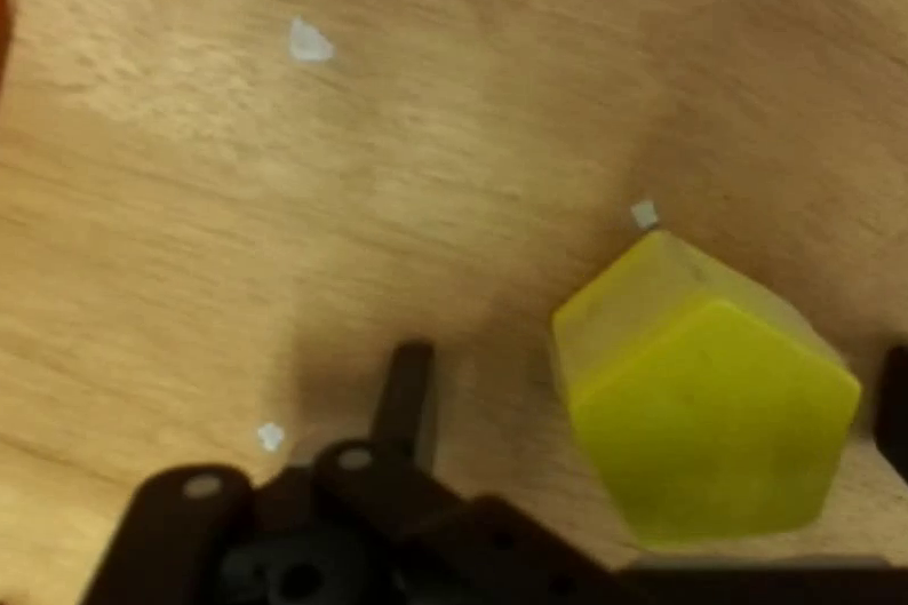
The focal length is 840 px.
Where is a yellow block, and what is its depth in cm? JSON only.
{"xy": [711, 393], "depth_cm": 11.8}
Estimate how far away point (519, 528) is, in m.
0.092
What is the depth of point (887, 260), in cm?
15.3
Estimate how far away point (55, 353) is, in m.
0.158
